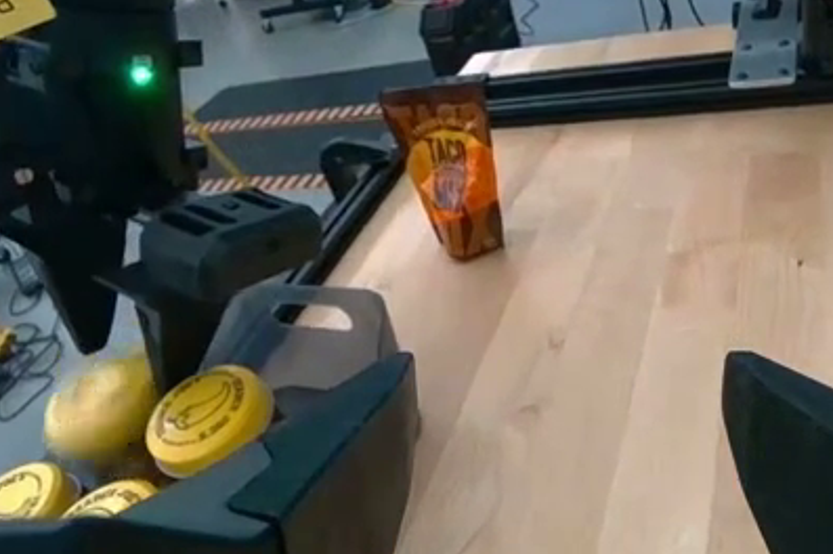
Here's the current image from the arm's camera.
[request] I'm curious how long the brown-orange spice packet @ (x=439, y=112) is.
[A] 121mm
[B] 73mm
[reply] [A] 121mm
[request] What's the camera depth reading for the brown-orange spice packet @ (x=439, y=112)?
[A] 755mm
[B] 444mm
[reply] [B] 444mm
